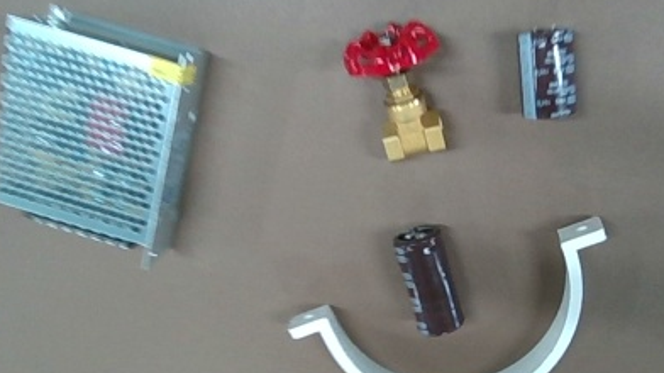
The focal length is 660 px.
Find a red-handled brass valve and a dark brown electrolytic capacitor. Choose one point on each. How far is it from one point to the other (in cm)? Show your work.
Red-handled brass valve: pixel (381, 55), depth ≈ 34.0 cm
Dark brown electrolytic capacitor: pixel (419, 246), depth ≈ 38.4 cm
Offset across the image ≈ 10.4 cm
Depth offset = 38.4 - 34.0 = 4.4 cm
Total distance = √(offset across the image² + depth offset²) = √(10.4² + 4.4²) = 11.3 cm
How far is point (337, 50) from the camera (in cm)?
38.2
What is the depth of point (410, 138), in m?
0.37
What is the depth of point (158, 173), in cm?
37.6
